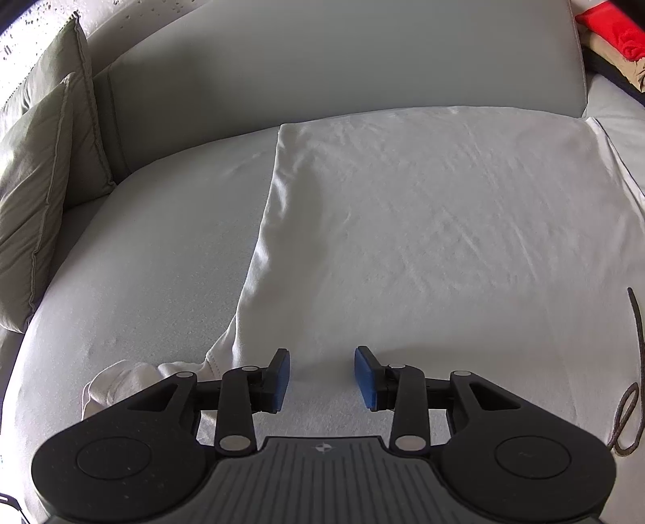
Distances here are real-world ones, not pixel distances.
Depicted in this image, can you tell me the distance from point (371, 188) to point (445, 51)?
0.263 meters

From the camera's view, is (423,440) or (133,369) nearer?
(423,440)

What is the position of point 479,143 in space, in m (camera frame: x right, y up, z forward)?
(0.160, 0.143, 0.253)

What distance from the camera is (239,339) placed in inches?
7.11

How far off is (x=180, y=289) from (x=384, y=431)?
18.6 centimetres

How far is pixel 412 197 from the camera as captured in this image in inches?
9.02

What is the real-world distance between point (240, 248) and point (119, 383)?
0.141 meters

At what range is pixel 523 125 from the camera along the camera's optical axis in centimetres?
25.8

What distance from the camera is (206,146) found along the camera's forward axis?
39.8 cm

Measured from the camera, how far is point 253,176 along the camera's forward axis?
0.299 m

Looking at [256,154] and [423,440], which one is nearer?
[423,440]

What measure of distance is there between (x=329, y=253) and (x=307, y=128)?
21.2 centimetres

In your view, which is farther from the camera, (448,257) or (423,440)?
(448,257)

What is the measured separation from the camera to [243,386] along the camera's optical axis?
0.087 meters

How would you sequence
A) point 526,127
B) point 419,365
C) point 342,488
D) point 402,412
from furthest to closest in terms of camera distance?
point 526,127 → point 419,365 → point 402,412 → point 342,488

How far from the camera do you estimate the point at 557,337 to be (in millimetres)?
134

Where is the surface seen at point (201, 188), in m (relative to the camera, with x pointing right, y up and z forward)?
(-0.144, 0.110, 0.316)

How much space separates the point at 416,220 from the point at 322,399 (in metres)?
0.144

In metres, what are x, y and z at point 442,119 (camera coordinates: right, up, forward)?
(0.136, 0.189, 0.288)

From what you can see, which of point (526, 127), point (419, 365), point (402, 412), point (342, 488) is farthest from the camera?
point (526, 127)

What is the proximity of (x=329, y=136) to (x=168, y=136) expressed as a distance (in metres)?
0.325

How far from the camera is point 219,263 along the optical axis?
0.232 meters

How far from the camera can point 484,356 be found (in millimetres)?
142
